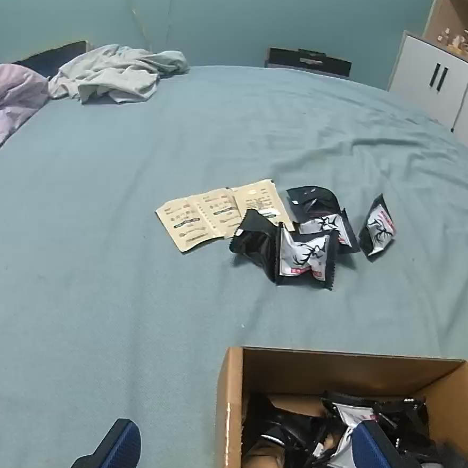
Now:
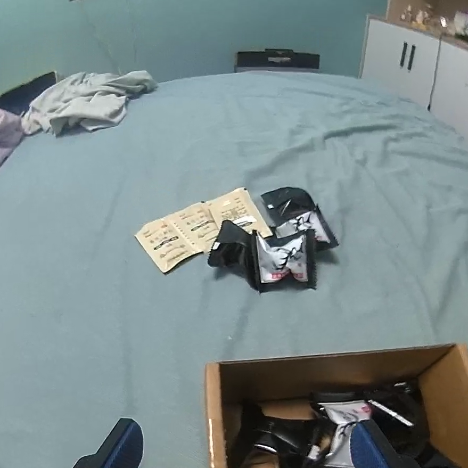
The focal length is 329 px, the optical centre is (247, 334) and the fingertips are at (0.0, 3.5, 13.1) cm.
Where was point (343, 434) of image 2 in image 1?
[350, 436]
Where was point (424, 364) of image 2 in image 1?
[433, 377]
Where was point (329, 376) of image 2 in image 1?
[344, 376]
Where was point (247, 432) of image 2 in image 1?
[254, 422]
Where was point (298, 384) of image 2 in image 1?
[313, 380]
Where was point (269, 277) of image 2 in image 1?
[288, 270]
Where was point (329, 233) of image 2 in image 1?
[352, 237]
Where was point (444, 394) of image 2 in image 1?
[448, 409]
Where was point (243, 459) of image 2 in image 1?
[248, 450]
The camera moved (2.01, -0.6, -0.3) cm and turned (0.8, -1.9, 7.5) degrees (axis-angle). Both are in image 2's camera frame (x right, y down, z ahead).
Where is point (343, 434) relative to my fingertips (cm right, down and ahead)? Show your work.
Same point in image 1: (350, 436)
Lens distortion: too large to triangulate
Depth by eye ~ 20.1 cm
Right of the camera ~ 6.2 cm
Down from the camera ~ 6.5 cm
Offset = (right, down, depth) - fingertips = (6.2, 6.5, 20.1) - (0.0, 3.5, 13.1) = (6.2, 3.0, 7.0) cm
Between the fingers? no
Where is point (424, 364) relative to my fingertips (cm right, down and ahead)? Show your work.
Same point in image 1: (433, 377)
Lens distortion: too large to triangulate
Depth by eye ~ 21.9 cm
Right of the camera ~ 13.2 cm
Down from the camera ~ 2.3 cm
Offset = (right, down, depth) - fingertips = (13.2, 2.3, 21.9) - (0.0, 3.5, 13.1) = (13.2, -1.2, 8.8) cm
Between the fingers? no
